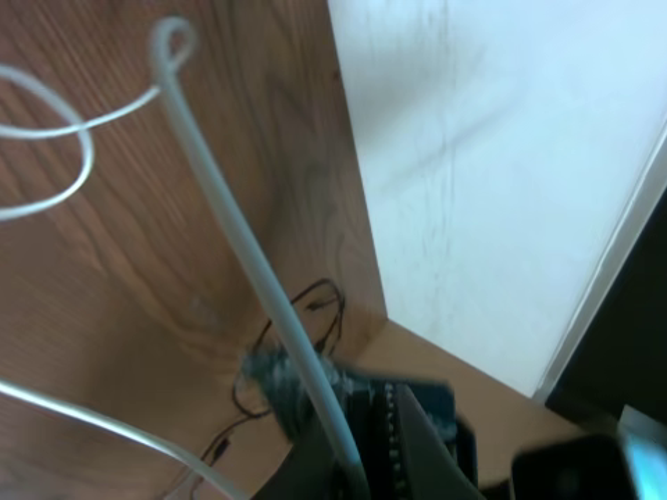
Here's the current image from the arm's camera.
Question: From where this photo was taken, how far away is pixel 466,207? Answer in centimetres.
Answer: 60 centimetres

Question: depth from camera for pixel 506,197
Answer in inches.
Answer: 21 inches

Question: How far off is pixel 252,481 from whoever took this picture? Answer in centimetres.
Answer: 85 centimetres

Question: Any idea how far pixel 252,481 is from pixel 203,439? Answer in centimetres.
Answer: 25 centimetres

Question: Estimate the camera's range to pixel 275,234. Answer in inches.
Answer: 23 inches

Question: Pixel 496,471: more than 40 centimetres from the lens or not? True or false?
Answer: True

